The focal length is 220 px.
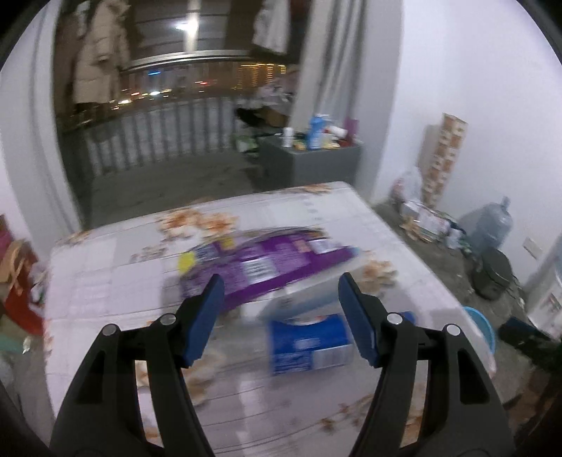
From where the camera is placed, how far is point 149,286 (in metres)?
0.267

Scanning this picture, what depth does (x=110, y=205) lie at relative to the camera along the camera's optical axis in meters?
1.259

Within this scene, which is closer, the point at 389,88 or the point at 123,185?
the point at 389,88

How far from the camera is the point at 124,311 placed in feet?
0.736

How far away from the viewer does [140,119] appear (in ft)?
5.220

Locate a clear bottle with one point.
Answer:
[309, 338]

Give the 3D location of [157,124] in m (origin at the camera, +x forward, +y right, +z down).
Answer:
(1.716, -1.241, -0.986)

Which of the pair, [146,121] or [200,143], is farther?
[200,143]

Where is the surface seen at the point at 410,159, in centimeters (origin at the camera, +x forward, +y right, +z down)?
(138.5, 97.4, -48.9)

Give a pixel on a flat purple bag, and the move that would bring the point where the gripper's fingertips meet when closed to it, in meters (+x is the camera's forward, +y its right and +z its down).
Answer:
(267, 267), offset (0.094, -0.016, 0.012)

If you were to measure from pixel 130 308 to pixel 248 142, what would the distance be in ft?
6.819

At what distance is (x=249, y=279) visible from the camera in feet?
0.700

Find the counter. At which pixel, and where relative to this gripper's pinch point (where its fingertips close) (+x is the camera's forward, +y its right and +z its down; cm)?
(105, 274), offset (13.5, -29.8, 5.1)

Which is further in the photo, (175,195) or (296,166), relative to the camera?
(175,195)

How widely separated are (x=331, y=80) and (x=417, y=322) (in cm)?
142.5

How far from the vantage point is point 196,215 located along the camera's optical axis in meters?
0.403

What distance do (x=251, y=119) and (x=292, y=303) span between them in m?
1.709

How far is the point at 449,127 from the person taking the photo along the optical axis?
101.2 cm

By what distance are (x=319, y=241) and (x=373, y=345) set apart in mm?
191

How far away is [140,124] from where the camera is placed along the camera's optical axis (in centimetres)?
161.6
